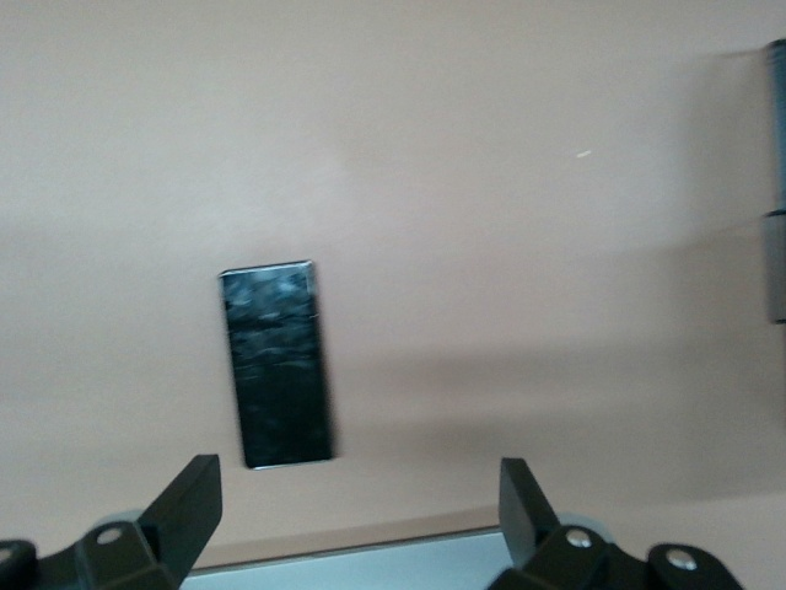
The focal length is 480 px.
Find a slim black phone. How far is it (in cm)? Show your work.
Location: (276, 355)
Endpoints: (266, 265), (290, 464)
Size in the image = √((290 − 266)² + (464 − 265)²) = 200 px
Physical size ≈ 16.1 cm
Distance from the camera = focal length × physical size ÷ size in the image = 480 × 16.1 ÷ 200 = 38.6 cm
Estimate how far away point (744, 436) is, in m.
0.394
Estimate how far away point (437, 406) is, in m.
0.385
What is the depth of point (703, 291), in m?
0.387
